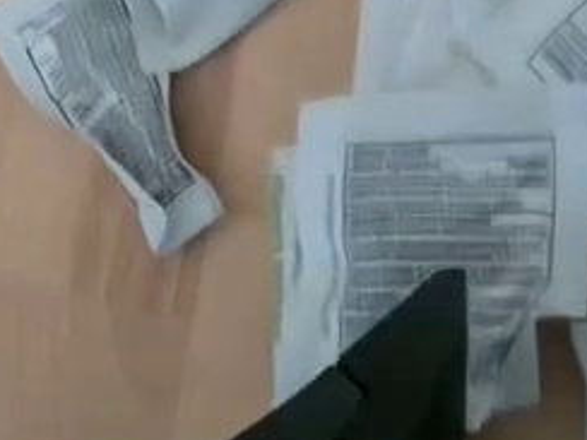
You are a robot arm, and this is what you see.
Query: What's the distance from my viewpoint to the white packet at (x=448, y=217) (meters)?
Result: 0.120 meters
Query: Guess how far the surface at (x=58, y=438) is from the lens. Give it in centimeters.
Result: 15.5 centimeters
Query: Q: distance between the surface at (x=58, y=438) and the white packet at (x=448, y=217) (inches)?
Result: 3.3 inches
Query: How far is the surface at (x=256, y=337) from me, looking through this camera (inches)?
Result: 5.5 inches
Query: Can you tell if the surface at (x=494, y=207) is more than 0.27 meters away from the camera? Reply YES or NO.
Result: NO
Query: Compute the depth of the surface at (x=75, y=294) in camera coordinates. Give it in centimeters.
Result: 15.5 centimeters
